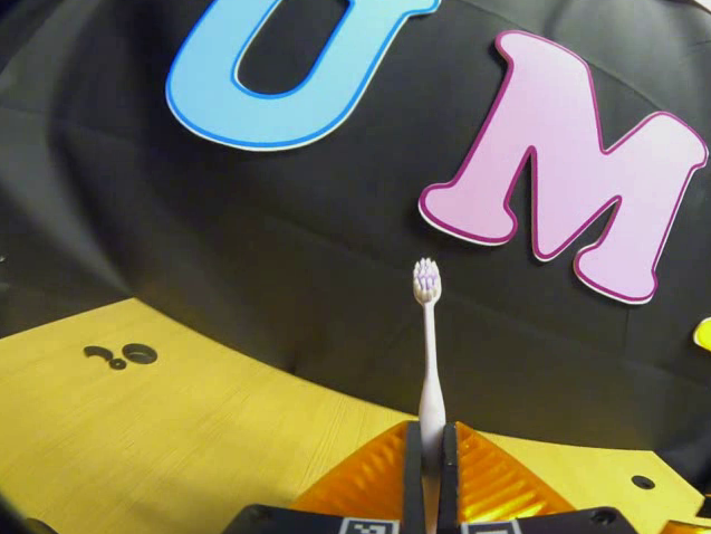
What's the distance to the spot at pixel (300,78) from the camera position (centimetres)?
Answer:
38.6 centimetres
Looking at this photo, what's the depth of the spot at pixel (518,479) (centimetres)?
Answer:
8.2 centimetres
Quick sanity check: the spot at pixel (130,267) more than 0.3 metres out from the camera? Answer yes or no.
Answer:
yes
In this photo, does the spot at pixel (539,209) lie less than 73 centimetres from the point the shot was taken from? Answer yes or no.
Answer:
yes
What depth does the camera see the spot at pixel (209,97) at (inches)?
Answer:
15.9 inches
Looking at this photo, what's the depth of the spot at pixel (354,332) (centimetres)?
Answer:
48.5 centimetres
